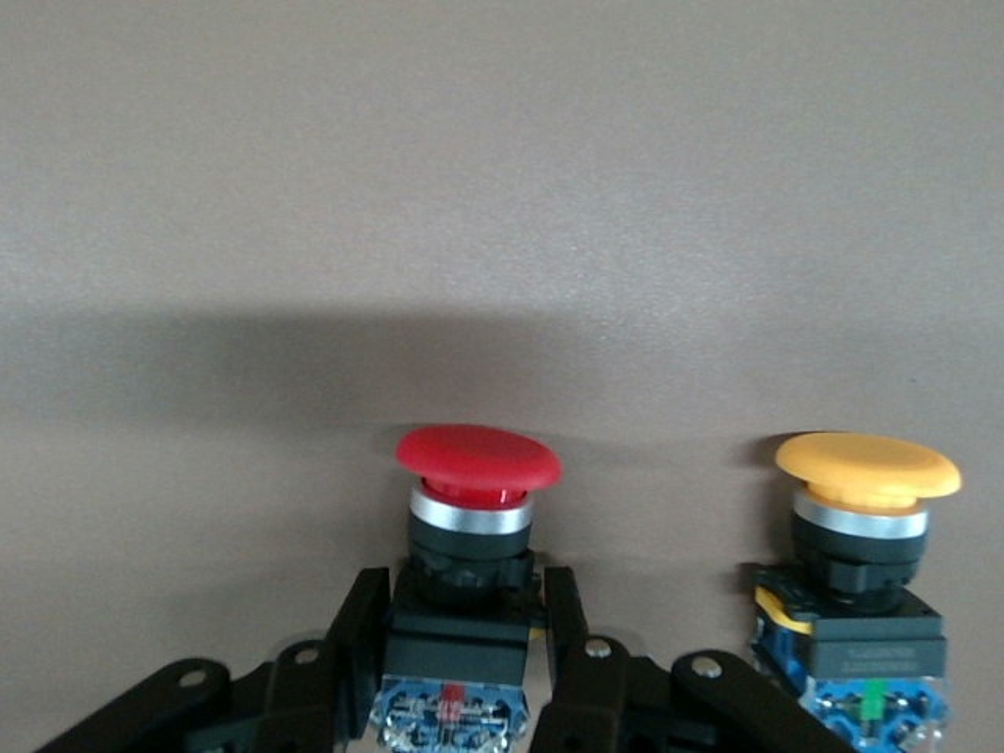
Need to know how long the red-capped push button at pixel (476, 466) is before moving on. (in mm) Digits only.
34
Quick one: depth of the yellow-capped button at pixel (858, 471), in mm? Digits only.
137
Can you estimate how far the yellow-capped button at pixel (858, 471) is from the red-capped push button at pixel (476, 466), in mm? Digits only.
87
